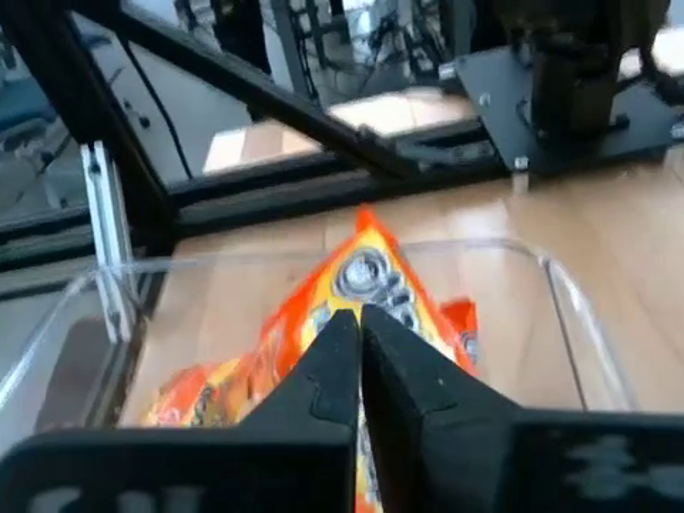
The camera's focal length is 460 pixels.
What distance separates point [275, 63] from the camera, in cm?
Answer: ~171.1 centimeters
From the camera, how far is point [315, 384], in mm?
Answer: ~69 millimeters
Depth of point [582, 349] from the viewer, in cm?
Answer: ~27.0 centimeters
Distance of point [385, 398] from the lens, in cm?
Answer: ~7.9 centimeters
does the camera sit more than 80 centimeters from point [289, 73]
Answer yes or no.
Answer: yes
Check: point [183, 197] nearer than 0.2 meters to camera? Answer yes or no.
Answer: no
